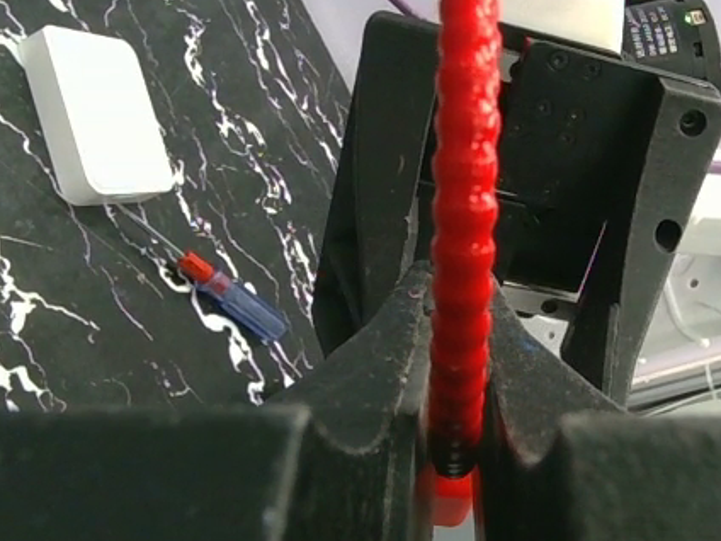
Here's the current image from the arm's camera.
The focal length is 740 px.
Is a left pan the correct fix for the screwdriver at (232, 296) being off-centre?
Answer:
yes
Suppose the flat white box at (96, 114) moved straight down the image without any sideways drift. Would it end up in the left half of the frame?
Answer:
yes
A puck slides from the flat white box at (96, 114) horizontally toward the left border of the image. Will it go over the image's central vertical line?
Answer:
no
